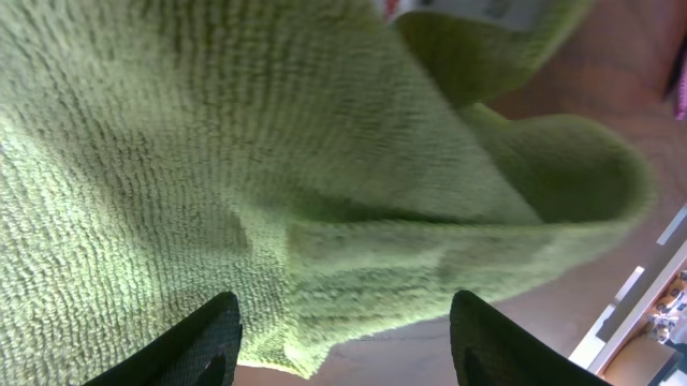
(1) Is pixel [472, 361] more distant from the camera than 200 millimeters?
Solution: Nope
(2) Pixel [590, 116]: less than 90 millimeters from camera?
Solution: Nope
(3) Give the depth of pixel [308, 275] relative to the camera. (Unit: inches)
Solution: Its depth is about 4 inches.
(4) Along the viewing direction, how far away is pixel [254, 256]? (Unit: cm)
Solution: I'd estimate 11 centimeters.
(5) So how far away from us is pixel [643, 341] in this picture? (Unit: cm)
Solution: Estimated at 81 centimeters.
